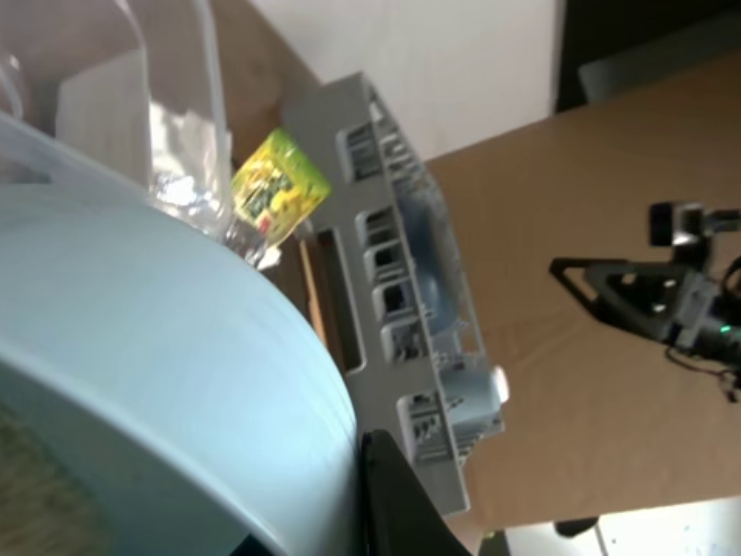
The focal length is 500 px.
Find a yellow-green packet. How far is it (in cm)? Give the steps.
Location: (280, 184)
Edge pixels: (249, 161), (304, 216)
Size in pixels = √((304 − 249)² + (216 − 161)²) = 78 px
True size ≈ 5.2 cm
Distance from the camera = focal length × true size / size in pixels = 500 × 5.2 / 78 = 33.3 cm
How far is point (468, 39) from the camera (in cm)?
75.0
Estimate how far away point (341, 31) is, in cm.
66.6
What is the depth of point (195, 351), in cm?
6.7
